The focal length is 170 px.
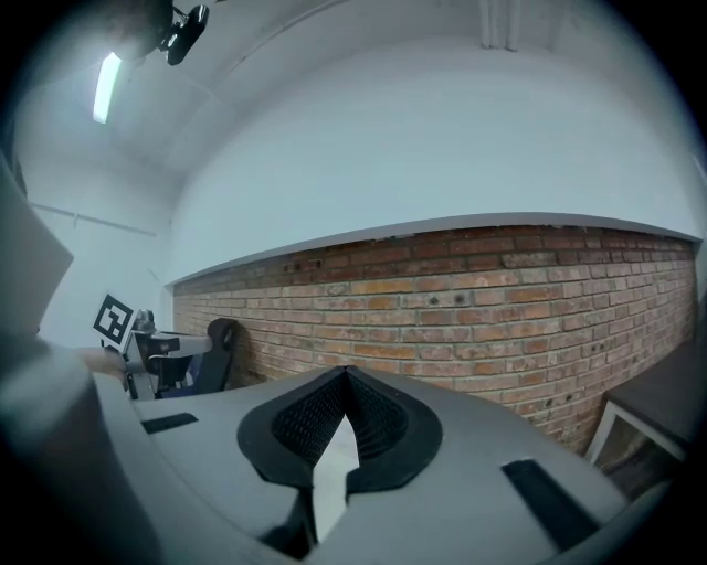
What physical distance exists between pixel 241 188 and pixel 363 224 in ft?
2.817

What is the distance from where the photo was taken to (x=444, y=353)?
0.496m

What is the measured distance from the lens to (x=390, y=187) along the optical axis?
18.55 inches

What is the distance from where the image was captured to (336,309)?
0.663 metres

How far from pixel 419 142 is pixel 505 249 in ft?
1.532

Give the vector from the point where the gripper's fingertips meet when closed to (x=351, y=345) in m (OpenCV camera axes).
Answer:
(0.008, 0.184, 0.518)

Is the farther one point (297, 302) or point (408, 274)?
point (297, 302)

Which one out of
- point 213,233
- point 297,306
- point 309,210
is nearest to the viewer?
point 309,210

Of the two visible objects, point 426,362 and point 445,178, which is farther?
point 426,362

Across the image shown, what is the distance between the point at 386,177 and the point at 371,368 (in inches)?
26.40

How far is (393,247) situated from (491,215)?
0.332m

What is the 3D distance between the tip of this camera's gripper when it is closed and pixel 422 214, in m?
0.459

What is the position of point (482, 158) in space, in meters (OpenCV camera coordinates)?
(0.404, -0.393, 0.363)

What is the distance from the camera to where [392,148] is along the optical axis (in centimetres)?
47.7

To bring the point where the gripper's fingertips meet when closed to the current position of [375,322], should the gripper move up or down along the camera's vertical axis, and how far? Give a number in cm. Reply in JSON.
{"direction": "down", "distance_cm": 8.6}

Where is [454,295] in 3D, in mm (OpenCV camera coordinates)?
(342, 34, 503)

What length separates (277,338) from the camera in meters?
0.774

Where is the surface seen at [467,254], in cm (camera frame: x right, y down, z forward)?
(39.3, -10.4, 49.4)

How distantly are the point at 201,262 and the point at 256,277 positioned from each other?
53.8 cm

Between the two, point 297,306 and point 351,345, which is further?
point 297,306

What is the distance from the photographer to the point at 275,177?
2.255ft

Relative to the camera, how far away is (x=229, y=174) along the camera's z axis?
914 mm

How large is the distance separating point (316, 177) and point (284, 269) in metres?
0.451

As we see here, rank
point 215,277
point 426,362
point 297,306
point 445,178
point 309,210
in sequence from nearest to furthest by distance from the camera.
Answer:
1. point 445,178
2. point 426,362
3. point 309,210
4. point 297,306
5. point 215,277

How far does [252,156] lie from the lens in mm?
816

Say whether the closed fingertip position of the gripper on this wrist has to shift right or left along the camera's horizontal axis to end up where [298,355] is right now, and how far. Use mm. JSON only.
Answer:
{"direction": "left", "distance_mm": 236}

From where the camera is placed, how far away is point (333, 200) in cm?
54.6
